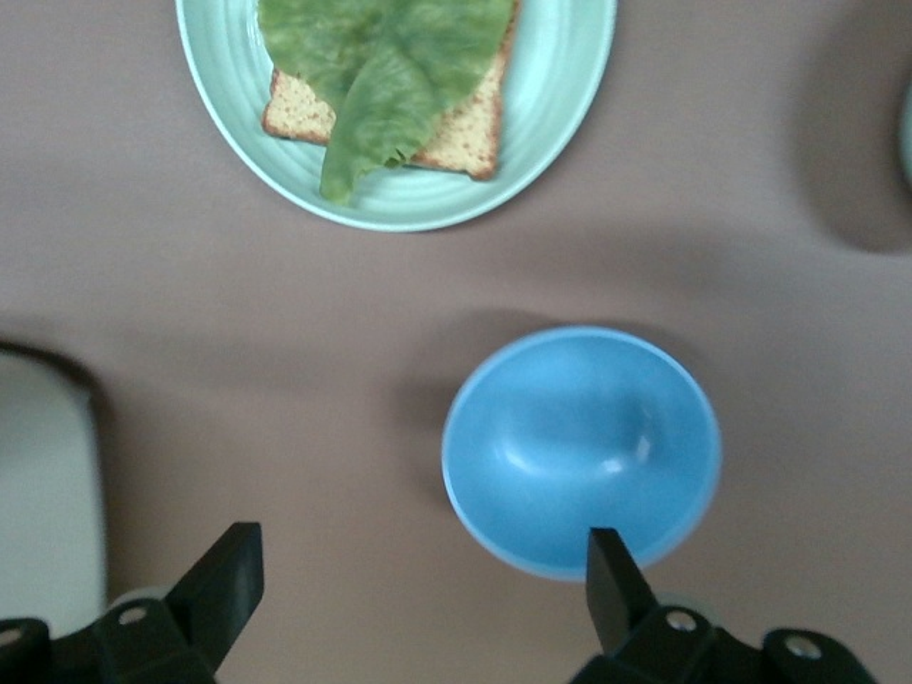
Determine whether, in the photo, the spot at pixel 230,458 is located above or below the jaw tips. Above.
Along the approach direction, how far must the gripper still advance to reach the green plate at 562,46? 118 mm.
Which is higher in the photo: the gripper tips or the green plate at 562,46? The green plate at 562,46.
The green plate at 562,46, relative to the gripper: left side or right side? Right.
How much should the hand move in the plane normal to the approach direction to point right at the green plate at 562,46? Right: 59 mm, up: 198 mm.
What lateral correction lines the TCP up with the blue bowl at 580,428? Right: 80 mm.
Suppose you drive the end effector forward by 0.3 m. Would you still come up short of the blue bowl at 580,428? No.
